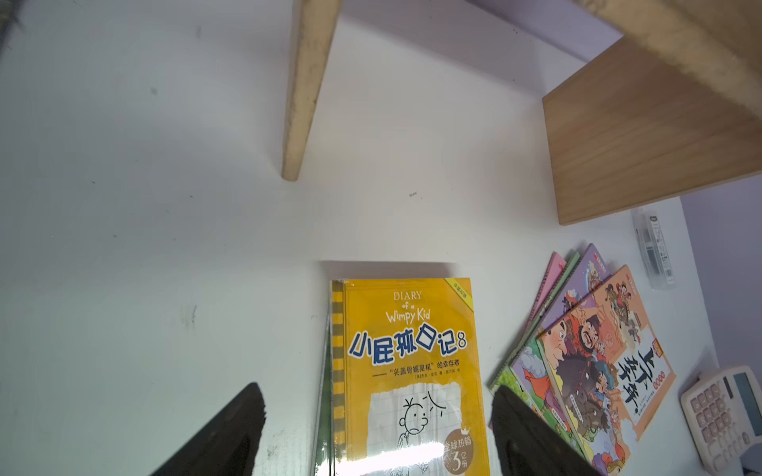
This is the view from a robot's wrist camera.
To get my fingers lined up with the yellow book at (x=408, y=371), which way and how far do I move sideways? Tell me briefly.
Probably 2.6 cm right.

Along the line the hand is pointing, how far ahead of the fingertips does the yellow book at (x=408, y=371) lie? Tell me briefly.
9.5 cm or so.

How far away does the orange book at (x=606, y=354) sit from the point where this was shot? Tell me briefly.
It's about 36.1 cm away.

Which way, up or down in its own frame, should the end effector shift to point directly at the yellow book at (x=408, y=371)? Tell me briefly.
You'd move down.

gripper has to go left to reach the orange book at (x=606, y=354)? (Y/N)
N

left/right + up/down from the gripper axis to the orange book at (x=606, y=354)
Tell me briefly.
Shift 31.0 cm right and 19.9 cm down.

